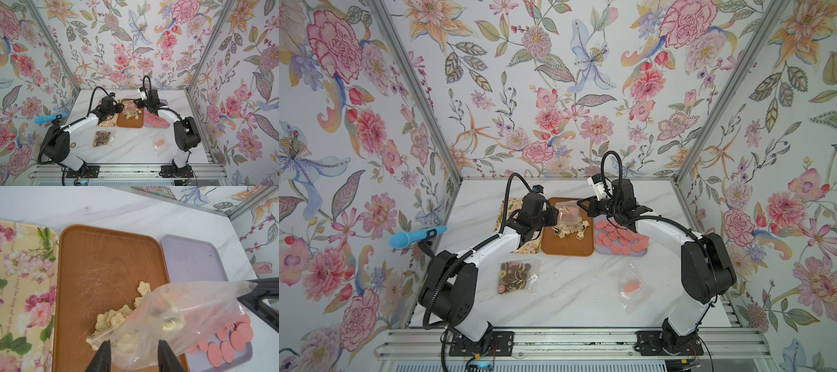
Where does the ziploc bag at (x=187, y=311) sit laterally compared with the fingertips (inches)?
Right 1.5 in

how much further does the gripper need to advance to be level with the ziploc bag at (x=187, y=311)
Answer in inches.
0.7 in

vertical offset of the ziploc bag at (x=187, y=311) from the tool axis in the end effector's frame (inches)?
Up 0.6 in

